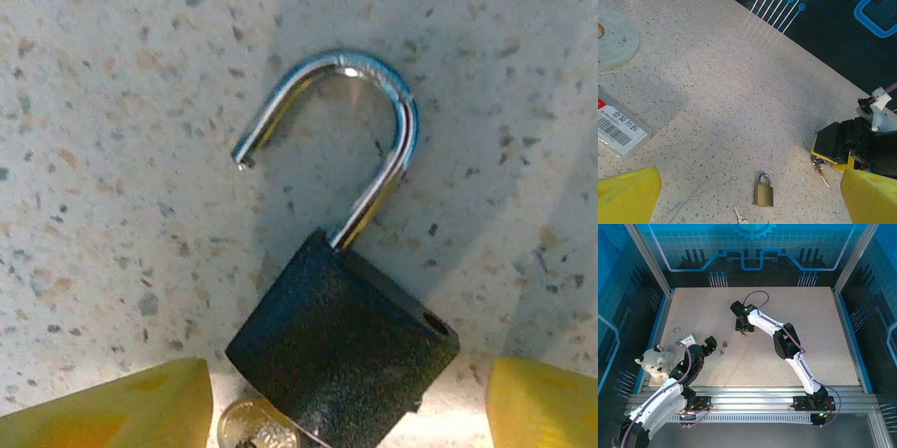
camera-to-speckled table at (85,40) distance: 9.3 cm
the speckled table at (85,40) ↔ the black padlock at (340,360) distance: 7.4 cm
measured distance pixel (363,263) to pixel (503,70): 4.1 cm
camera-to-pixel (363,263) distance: 8.9 cm
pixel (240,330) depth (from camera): 9.2 cm
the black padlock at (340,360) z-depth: 8.6 cm
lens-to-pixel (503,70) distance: 8.0 cm
